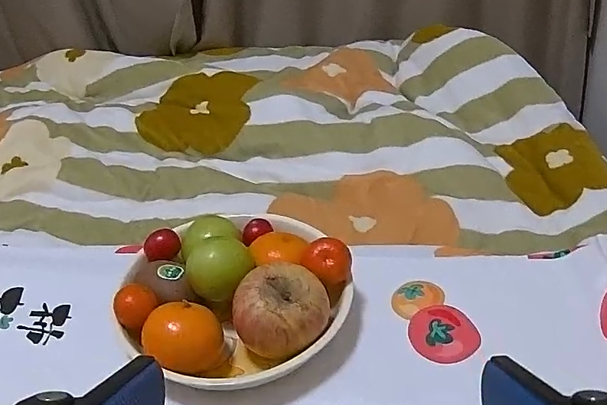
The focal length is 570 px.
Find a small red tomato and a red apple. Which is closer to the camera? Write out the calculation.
Small red tomato: at (324, 257), depth ≈ 44.8 cm
Red apple: at (282, 308), depth ≈ 39.9 cm
Depths: 39.9 < 44.8
Closer: red apple
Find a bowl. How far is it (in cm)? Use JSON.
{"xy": [256, 374], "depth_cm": 38.9}
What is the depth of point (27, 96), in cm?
133.8
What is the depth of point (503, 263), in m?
0.519
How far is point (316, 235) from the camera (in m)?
0.509
